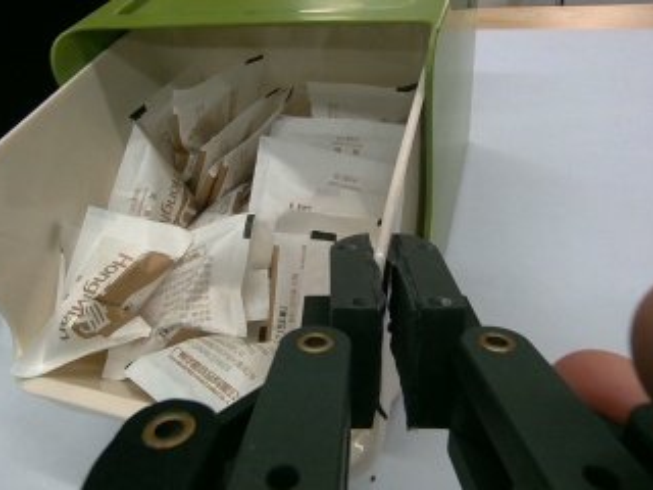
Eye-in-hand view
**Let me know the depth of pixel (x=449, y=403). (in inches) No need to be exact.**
Roughly 3 in from the viewpoint.

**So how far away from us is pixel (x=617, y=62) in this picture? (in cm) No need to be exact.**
Somewhere near 31 cm.

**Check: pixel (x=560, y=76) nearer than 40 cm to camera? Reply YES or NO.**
YES

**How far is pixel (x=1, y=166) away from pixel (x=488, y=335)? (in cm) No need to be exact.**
I'd say 15 cm.

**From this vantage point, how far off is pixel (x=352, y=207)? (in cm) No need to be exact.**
Somewhere near 17 cm.

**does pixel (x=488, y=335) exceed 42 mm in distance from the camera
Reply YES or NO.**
YES

